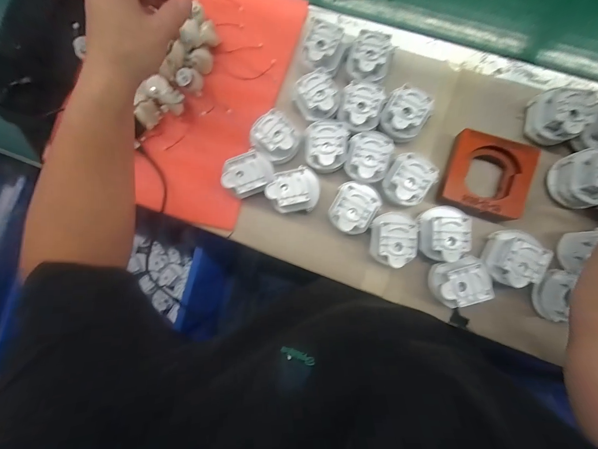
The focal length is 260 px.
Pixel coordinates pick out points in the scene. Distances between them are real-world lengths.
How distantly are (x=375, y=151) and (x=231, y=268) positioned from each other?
1.740 ft

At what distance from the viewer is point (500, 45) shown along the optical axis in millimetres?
389

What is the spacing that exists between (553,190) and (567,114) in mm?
94

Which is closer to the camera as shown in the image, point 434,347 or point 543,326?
point 434,347

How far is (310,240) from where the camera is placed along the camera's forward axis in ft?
1.260

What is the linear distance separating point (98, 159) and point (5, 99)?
28.8cm

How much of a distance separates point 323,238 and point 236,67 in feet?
0.941

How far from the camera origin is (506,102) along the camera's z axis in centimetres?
36.7

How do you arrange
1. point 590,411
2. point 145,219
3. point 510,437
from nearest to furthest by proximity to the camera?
point 510,437 < point 590,411 < point 145,219

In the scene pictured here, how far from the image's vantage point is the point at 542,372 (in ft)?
1.010

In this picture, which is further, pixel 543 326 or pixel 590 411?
pixel 543 326

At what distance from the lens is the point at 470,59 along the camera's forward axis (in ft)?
1.245

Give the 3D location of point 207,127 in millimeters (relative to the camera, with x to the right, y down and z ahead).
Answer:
(-141, -150, 407)

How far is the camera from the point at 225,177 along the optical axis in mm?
348

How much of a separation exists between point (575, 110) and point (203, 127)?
0.484 metres

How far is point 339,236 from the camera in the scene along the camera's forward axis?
38.3cm

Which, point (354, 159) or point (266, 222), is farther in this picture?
point (266, 222)

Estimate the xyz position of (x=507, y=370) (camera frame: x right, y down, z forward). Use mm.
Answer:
(220, 154, 279)

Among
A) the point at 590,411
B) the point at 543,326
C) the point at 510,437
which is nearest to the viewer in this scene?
the point at 510,437

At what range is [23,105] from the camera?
416 mm

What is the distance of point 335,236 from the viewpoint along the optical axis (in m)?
0.383

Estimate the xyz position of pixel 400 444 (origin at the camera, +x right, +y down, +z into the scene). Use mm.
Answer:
(68, 147, 177)

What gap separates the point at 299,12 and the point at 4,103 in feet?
1.489
